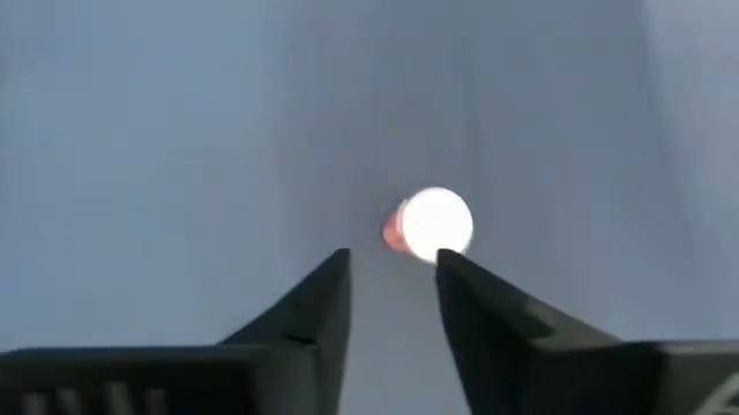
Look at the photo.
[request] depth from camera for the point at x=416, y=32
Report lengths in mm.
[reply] 209
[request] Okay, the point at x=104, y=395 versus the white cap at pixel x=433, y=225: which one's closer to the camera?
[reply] point at x=104, y=395
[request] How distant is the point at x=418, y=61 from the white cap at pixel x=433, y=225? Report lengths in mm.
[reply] 114
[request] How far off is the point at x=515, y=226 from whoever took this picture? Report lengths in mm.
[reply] 203
